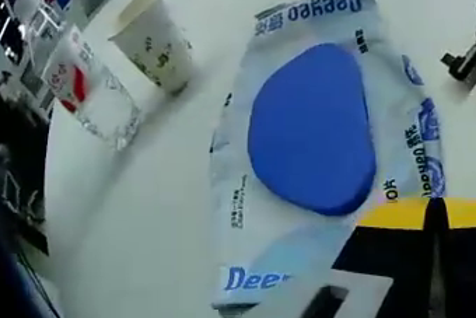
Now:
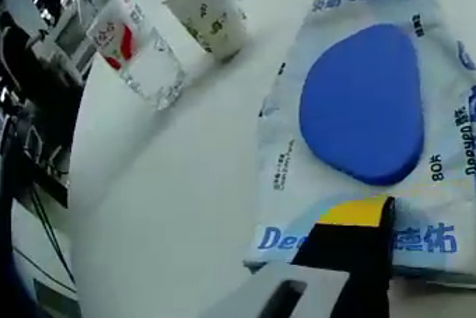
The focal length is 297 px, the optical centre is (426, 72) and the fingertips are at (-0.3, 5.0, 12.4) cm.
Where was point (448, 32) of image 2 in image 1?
[392, 47]
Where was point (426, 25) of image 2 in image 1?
[369, 41]
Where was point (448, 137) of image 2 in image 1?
[401, 161]
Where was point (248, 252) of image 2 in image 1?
[215, 294]
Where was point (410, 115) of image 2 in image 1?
[359, 139]
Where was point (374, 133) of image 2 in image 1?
[324, 162]
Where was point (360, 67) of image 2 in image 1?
[306, 92]
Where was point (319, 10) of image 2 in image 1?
[262, 34]
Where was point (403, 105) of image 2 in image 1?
[351, 129]
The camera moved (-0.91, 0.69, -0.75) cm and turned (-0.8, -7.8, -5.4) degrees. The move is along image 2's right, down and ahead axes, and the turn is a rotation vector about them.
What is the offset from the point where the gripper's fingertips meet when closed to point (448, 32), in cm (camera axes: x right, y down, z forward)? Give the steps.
Match in image 1: (392, 47)
Lens distortion: small
With the camera's turn undone = (392, 47) rotated by (0.8, 7.8, 5.4) degrees = (435, 42)
Shift in x = 435 - 448 = -13 px
Pixels from centre = 435 - 426 = 9 px
Depth = (focal length · move right - pixels from centre · move ahead) / shift = (297 · (-0.91) - 9 · (-0.75)) / (-13) = (-270.27 - (-6.75)) / (-13) = -263.52 / (-13) = 20.3 cm
Right of the camera = (x - centre x) · depth / focal length = (448 - 426) · 20.3 / 297 = 1.5 cm
Down from the camera = (y - centre y) · depth / focal length = (32 - 72) · 20.3 / 297 = -2.7 cm
Offset = (right, down, depth) - fingertips = (1.5, -2.7, 20.3) - (-0.3, 5.0, 12.4) = (1.8, -7.7, 7.9) cm
Is that point where the fingertips would close? no
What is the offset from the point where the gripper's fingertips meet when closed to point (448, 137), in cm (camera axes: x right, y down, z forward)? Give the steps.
Match in image 1: (401, 161)
Lens distortion: small
With the camera's turn undone = (401, 161) rotated by (0.8, 7.8, 5.4) degrees = (433, 155)
Shift in y = 155 - 137 = 18 px
Pixels from centre = 155 - 72 = 83 px
Depth = (focal length · move down - pixels from centre · move ahead) / shift = (297 · 0.69 - 83 · (-0.75)) / 18 = (204.93 - (-62.25)) / 18 = 267.18 / 18 = 14.8 cm
Right of the camera = (x - centre x) · depth / focal length = (448 - 426) · 14.8 / 297 = 1.1 cm
Down from the camera = (y - centre y) · depth / focal length = (137 - 72) · 14.8 / 297 = 3.2 cm
Offset = (right, down, depth) - fingertips = (1.1, 3.2, 14.8) - (-0.3, 5.0, 12.4) = (1.4, -1.8, 2.4) cm
Is that point where the fingertips would close? no
